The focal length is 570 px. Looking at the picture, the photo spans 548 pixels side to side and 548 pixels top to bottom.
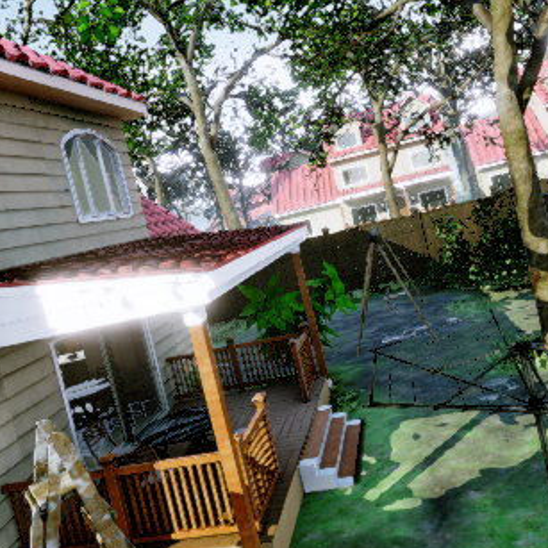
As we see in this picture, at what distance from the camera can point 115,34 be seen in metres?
8.16

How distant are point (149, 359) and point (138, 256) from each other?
3.86 m

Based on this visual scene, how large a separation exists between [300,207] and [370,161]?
20.4 feet

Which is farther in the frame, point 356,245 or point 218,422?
point 356,245

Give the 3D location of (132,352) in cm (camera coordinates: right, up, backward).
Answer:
(-289, -156, -1188)

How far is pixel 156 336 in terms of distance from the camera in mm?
11022

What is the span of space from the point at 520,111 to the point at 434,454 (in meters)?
5.54

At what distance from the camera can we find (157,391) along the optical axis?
420 inches

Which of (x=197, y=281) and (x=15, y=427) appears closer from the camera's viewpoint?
(x=197, y=281)

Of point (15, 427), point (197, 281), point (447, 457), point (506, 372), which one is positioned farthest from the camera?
point (506, 372)

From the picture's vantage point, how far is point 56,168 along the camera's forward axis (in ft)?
28.8

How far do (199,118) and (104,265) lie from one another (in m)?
36.2

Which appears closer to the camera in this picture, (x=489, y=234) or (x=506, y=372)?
(x=506, y=372)

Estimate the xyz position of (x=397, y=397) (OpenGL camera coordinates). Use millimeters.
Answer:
(2081, -2034, -9862)

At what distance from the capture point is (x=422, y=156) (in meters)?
40.3

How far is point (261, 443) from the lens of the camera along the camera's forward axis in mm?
6797

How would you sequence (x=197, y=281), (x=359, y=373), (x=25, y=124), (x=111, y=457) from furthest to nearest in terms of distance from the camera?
(x=359, y=373)
(x=25, y=124)
(x=111, y=457)
(x=197, y=281)

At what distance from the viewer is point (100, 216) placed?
9826mm

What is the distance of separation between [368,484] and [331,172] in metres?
38.7

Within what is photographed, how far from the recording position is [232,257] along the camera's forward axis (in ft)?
19.0

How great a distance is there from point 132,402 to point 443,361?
6308 mm

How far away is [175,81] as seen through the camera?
47615 millimetres

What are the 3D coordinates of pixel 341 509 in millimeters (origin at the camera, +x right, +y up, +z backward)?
(784, -2687, -6853)
